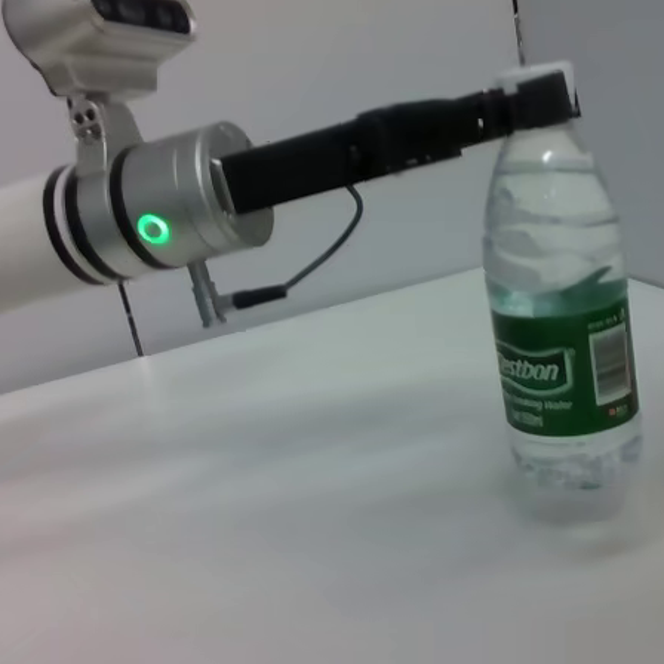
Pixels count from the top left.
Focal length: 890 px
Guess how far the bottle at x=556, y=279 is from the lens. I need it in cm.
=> The bottle at x=556, y=279 sits about 37.2 centimeters away.
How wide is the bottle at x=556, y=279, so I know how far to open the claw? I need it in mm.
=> Approximately 58 millimeters.
